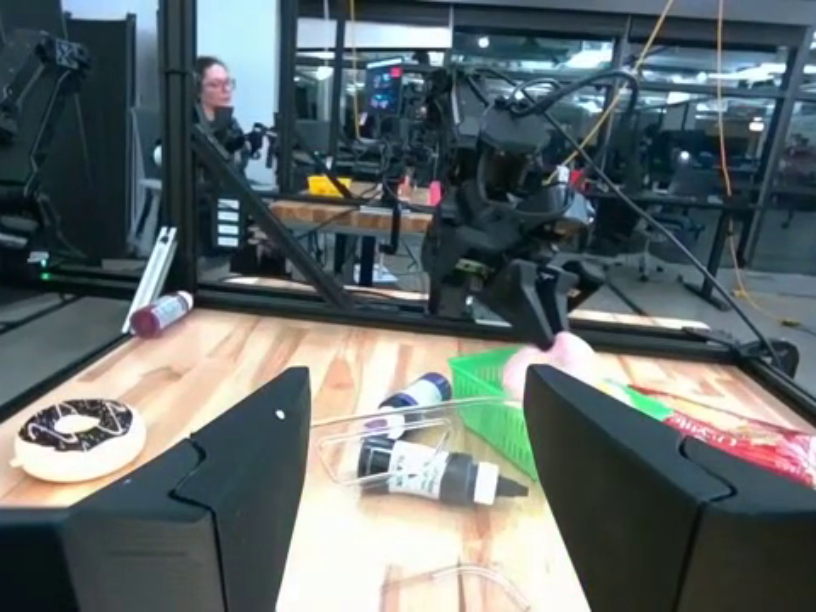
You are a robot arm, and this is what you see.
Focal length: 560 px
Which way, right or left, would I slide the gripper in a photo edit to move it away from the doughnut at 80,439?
right

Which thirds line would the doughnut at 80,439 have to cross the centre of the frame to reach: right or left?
right

